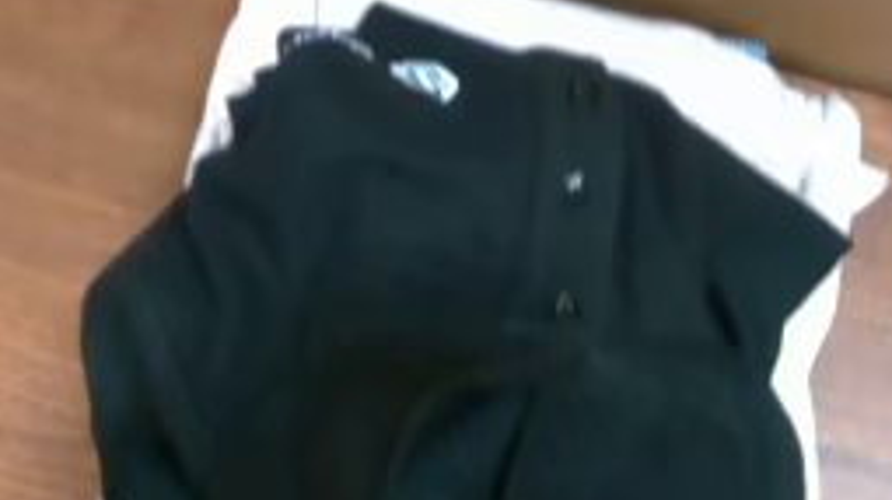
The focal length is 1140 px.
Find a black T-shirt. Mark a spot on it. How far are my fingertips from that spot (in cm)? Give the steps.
Where the fingertips would meet: pixel (380, 485), depth ≈ 9.5 cm
Black T-shirt: pixel (494, 396), depth ≈ 33.5 cm
Ahead = object depth - fingertip depth = 33.5 - 9.5 = 24.0 cm
Right of the fingertips ≈ 3.1 cm
Down from the fingertips ≈ 5.9 cm
Distance = √(ahead² + right² + down²) = √(24.0² + 3.1² + 5.9²) = 24.9 cm
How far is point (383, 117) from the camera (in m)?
0.37
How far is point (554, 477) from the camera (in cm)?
32.9
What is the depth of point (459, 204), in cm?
36.0
